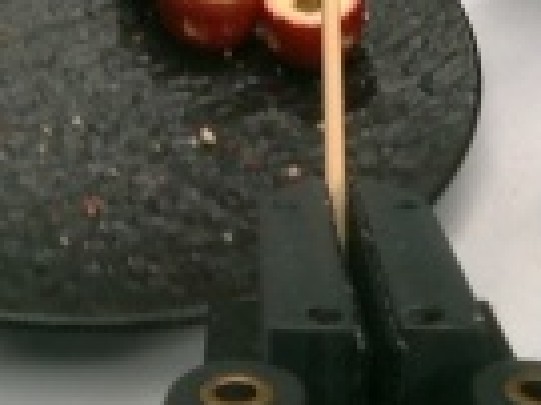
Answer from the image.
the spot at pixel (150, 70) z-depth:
24.5 cm
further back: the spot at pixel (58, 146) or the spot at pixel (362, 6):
The spot at pixel (362, 6)
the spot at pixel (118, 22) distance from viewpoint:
25.7 cm
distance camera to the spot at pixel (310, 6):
25.1 cm
